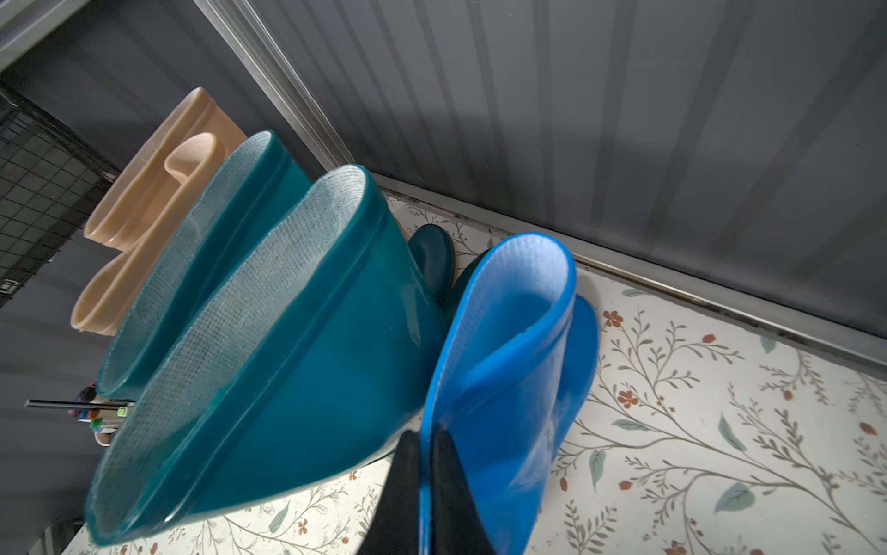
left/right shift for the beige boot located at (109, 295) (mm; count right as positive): -203
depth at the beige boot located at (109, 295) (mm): 195
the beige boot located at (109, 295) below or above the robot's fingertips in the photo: above
